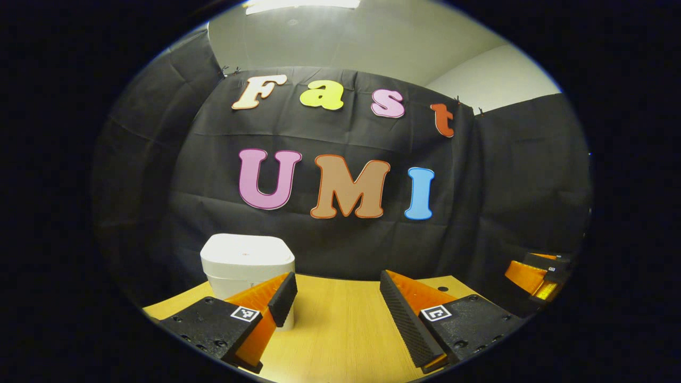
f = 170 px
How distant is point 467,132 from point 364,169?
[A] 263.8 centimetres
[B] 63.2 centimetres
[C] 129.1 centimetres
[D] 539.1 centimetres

B

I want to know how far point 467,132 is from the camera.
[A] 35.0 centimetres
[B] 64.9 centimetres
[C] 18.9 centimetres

B

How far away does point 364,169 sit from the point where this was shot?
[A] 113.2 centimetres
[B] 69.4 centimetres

B

